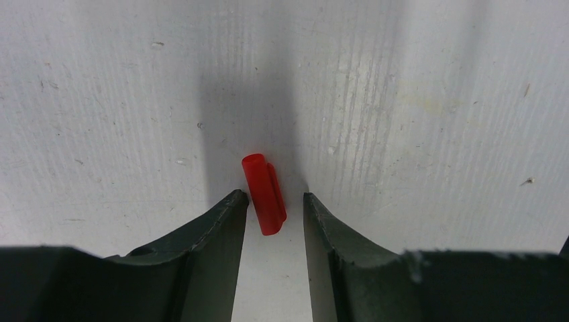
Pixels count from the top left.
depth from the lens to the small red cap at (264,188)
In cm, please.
14 cm
